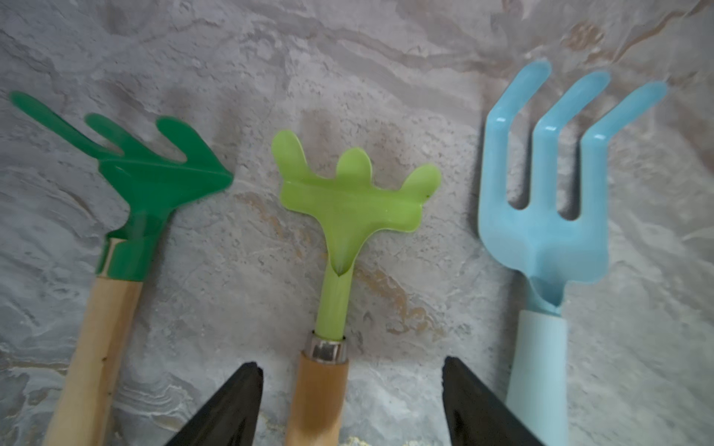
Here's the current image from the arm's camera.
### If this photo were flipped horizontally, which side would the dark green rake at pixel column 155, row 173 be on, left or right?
Right.

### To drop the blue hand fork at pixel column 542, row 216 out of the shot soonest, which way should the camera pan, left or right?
Left.

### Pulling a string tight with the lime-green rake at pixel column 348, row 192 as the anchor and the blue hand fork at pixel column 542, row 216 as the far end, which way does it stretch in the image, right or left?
Right.

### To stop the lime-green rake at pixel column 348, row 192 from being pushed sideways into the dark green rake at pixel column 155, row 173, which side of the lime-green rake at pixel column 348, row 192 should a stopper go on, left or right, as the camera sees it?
Left.

